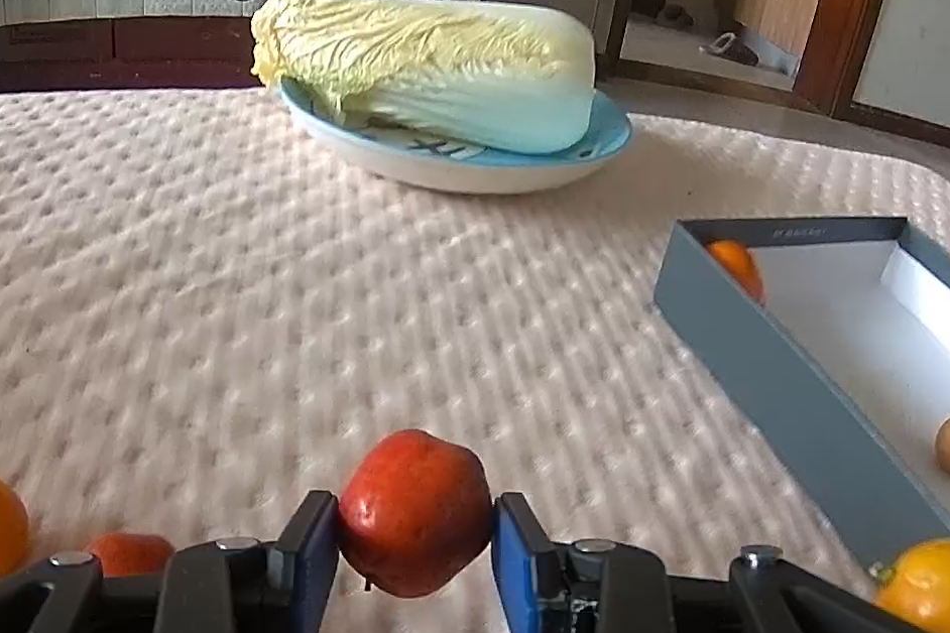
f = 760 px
will need to grip the glossy red apple-like fruit, how wide is it
(in mm) Roughly 32 mm.
When you look at this picture and think about how far things are from the camera, which would you say is nearer, the beige dimpled quilted cloth or the pale napa cabbage? The beige dimpled quilted cloth.
